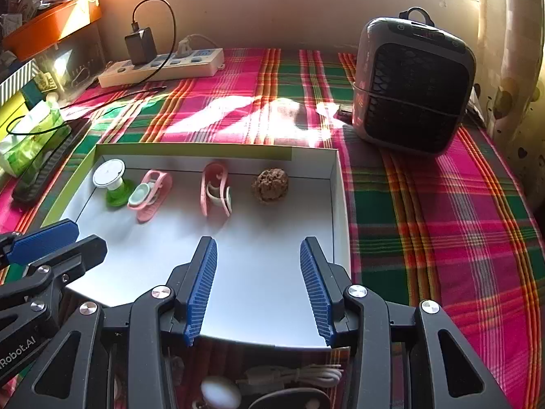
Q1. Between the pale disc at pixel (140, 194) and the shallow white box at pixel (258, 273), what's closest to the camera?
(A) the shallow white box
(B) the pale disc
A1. (A)

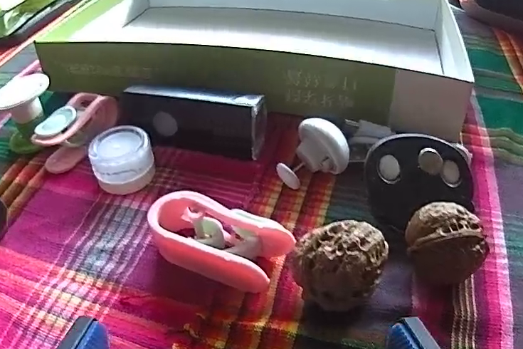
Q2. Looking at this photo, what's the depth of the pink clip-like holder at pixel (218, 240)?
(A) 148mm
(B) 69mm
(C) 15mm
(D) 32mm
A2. (A)

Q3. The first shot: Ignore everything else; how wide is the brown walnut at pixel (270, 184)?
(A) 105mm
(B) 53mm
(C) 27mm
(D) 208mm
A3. (C)

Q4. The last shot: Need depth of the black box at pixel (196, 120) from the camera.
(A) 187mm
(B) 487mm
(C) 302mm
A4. (A)

